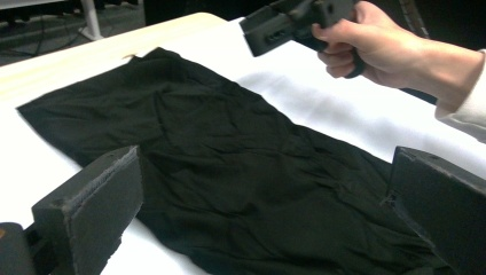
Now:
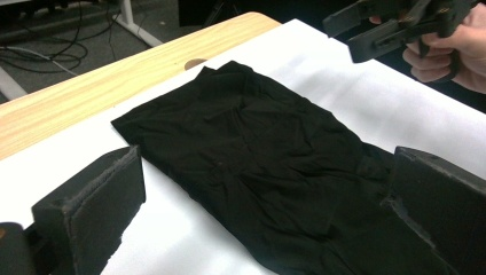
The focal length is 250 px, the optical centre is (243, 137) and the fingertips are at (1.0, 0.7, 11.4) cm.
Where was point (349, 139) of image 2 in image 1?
[278, 120]
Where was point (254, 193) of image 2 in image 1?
[161, 171]
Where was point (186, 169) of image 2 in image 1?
[89, 149]
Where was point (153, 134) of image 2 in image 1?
[62, 119]
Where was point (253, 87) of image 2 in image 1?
[181, 73]
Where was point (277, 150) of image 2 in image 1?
[199, 132]
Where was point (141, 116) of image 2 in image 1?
[52, 101]
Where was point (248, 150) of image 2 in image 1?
[161, 130]
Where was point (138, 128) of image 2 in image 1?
[45, 113]
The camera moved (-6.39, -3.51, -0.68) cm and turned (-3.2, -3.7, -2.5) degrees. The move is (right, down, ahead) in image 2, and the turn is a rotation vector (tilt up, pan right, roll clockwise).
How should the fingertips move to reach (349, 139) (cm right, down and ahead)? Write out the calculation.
In image 1: (278, 120)
Lens distortion: small
Corrected for the turn = (278, 120) rotated by (3.2, 3.7, 2.5) degrees = (296, 108)
Disparity in x = 296 - 349 = -53 px
Pixels from centre = 296 - 243 = 53 px
Depth = (focal length * move right - pixels from centre * move ahead) / disparity = (250 * (-6.39) - 53 * (-0.68)) / (-53) = (-1597.5 - (-36.04)) / (-53) = -1561.46 / (-53) = 29.5 cm
Right of the camera = (x - centre x) * depth / focal length = (349 - 243) * 29.5 / 250 = 12.5 cm
Down from the camera = (y - centre y) * depth / focal length = (139 - 137) * 29.5 / 250 = 0.2 cm
Offset = (right, down, depth) - fingertips = (12.5, 0.2, 29.5) - (1.0, 0.7, 11.4) = (11.5, -0.5, 18.1) cm
Between the fingers? no
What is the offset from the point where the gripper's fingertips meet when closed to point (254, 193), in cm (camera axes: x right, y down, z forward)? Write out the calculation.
In image 1: (161, 171)
Lens distortion: small
Corrected for the turn = (161, 171) rotated by (3.2, 3.7, 2.5) degrees = (178, 153)
Disparity in x = 178 - 254 = -76 px
Pixels from centre = 178 - 243 = -65 px
Depth = (focal length * move right - pixels from centre * move ahead) / disparity = (250 * (-6.39) - (-65) * (-0.68)) / (-76) = (-1597.5 - 44.2) / (-76) = -1641.7 / (-76) = 21.6 cm
Right of the camera = (x - centre x) * depth / focal length = (254 - 243) * 21.6 / 250 = 1.0 cm
Down from the camera = (y - centre y) * depth / focal length = (193 - 137) * 21.6 / 250 = 4.8 cm
Offset = (right, down, depth) - fingertips = (1.0, 4.8, 21.6) - (1.0, 0.7, 11.4) = (0.0, 4.1, 10.2) cm
Between the fingers? no
